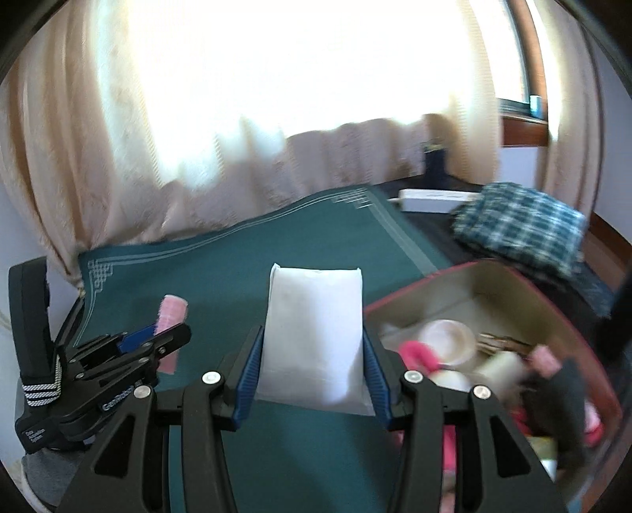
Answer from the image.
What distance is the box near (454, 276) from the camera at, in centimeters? Maybe 21.5 centimeters.
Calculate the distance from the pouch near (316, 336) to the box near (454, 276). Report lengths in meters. My estimate is 0.180 meters.
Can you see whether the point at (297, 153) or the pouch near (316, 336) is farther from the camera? The point at (297, 153) is the farther one.
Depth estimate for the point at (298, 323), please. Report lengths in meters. About 0.112 meters from the camera.
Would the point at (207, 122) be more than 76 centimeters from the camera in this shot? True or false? false
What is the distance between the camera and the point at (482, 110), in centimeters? Its depth is about 33.9 centimeters.
